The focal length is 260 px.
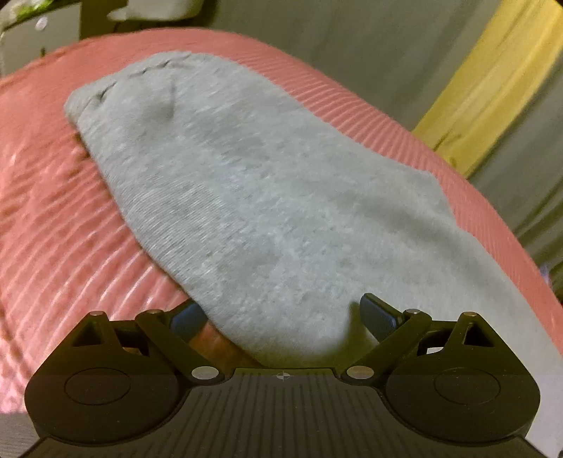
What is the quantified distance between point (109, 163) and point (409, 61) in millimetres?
1108

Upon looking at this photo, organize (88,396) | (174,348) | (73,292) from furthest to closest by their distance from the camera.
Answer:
1. (73,292)
2. (174,348)
3. (88,396)

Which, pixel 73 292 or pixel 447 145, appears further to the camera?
pixel 447 145

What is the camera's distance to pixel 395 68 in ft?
2.786

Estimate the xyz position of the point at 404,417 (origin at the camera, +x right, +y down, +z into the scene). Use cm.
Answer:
(2.6, 4.0, 4.1)

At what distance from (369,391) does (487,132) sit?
4.051 ft

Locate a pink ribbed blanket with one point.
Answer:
(46,218)

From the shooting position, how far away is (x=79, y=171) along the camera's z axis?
0.499ft

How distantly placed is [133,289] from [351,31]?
3.864 ft

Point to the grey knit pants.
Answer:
(253, 197)

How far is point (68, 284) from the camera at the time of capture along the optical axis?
0.359ft

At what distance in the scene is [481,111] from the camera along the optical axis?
0.763 m

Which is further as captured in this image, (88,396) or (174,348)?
(174,348)

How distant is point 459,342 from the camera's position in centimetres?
6.3

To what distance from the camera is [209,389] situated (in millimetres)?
53

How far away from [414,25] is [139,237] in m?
1.133

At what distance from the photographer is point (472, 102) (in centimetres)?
76.3

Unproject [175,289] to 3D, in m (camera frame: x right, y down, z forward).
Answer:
(-0.058, 0.031, 0.130)

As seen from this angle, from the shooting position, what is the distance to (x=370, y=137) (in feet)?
0.947
